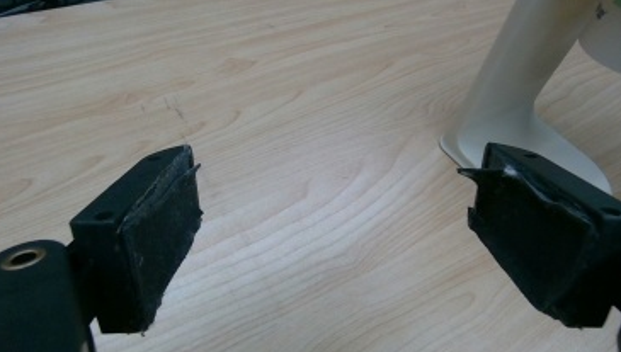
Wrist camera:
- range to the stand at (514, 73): 0.27 m
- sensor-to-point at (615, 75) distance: 0.42 m
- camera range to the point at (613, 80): 0.42 m
